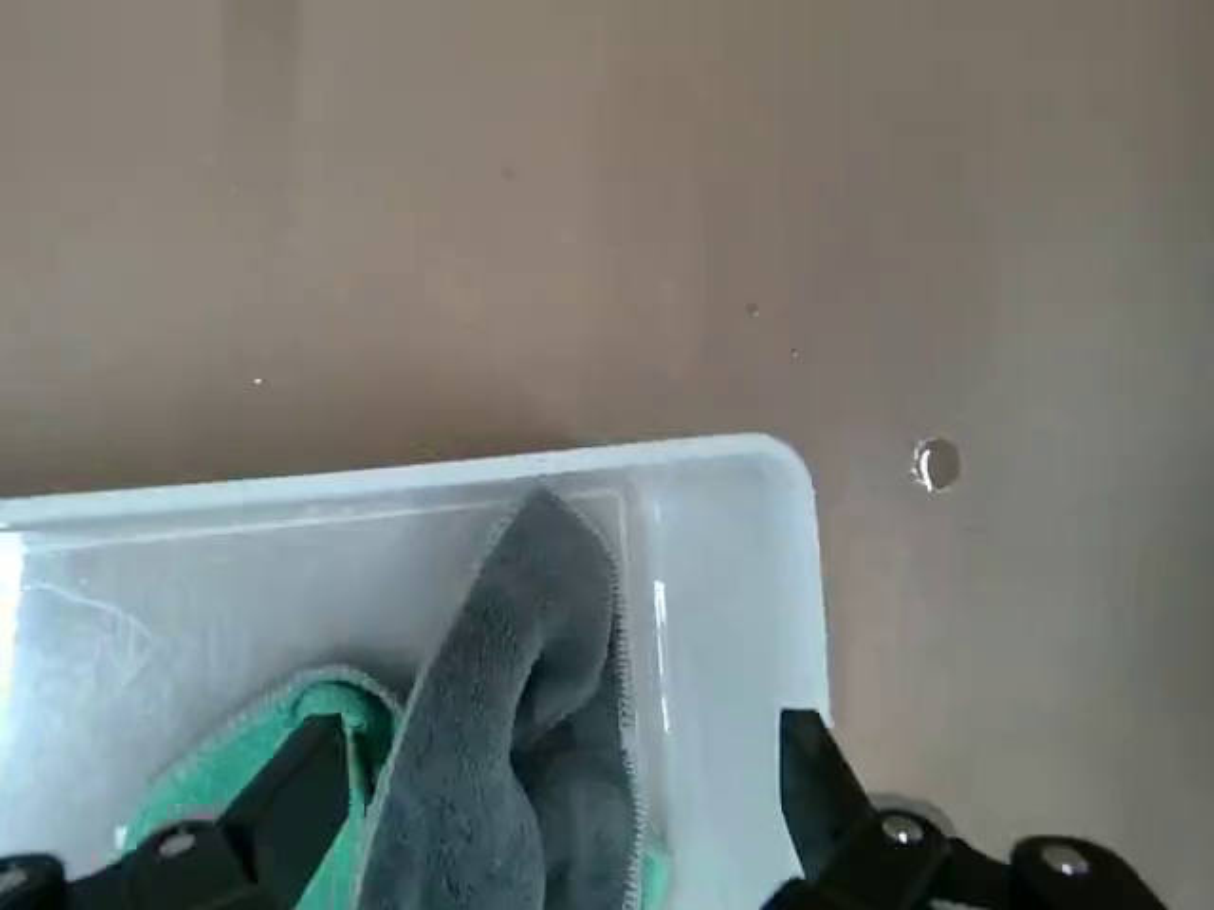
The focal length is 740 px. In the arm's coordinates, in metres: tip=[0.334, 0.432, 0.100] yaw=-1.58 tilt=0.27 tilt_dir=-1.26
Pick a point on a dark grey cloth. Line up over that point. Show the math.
Dark grey cloth: pixel (522, 702)
Spot straight below the gripper: (533, 648)
Offset right in the picture ≈ -0.003 m
Offset up in the picture ≈ -0.017 m
Picture right, in the arm's axes = (cos(yaw), sin(yaw)) = (cos(-1.58), sin(-1.58)) = (-0.009, -1.000)
Picture up, in the arm's axes = (-sin(yaw), cos(yaw)) = (1.000, -0.009)
Move = offset right × picture right + offset up × picture up = -0.003 × (-0.009, -1.000) + (-0.017) × (1.000, -0.009) = (-0.017, 0.003) m
Goal = tip + move = (0.334, 0.432) + (-0.017, 0.003) = (0.317, 0.435) m
Distance to move = √((-0.017)² + 0.003²) = 0.017 m
Lined up already (within 0.02 m)? 0.017 < 0.02, so yes
